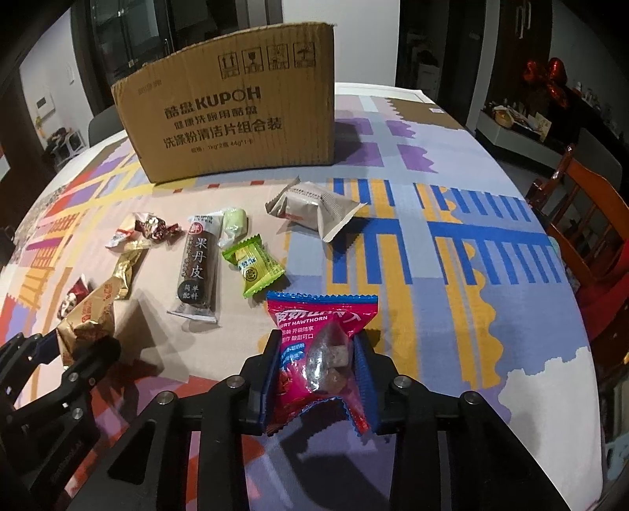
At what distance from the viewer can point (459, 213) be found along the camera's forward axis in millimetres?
195

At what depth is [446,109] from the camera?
2.281 m

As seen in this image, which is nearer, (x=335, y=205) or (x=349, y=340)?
(x=349, y=340)

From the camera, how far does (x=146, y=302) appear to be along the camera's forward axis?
15.6cm

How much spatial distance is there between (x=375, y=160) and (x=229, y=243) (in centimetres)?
17.8

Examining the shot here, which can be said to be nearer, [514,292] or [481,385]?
[481,385]

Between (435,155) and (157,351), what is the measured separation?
349 mm

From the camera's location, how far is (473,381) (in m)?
0.116

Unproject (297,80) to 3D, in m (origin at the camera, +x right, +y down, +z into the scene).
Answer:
(-0.018, -0.159, 0.156)

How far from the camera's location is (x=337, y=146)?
0.265 metres

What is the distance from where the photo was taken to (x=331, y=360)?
0.299 ft

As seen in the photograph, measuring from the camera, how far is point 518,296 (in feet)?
0.471

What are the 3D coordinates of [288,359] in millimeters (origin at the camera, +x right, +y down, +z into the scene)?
(-12, 38, 98)

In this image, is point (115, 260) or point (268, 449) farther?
point (115, 260)

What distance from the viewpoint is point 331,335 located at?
0.101 metres

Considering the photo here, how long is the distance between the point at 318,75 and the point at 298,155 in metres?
0.088

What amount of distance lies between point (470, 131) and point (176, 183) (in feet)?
9.007

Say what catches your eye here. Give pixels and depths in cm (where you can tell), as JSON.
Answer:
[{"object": "wooden chair", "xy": [590, 219]}, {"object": "pink hawthorn snack packet", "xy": [314, 326], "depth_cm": 10.9}]
